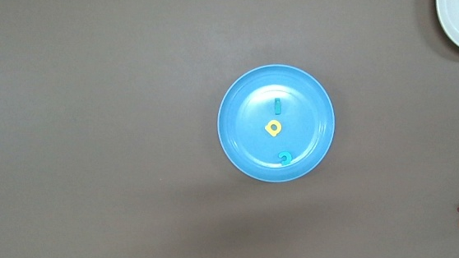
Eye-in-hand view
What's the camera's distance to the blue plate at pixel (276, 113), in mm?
I'd estimate 547 millimetres.
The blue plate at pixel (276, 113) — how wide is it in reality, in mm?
That'd be about 196 millimetres.
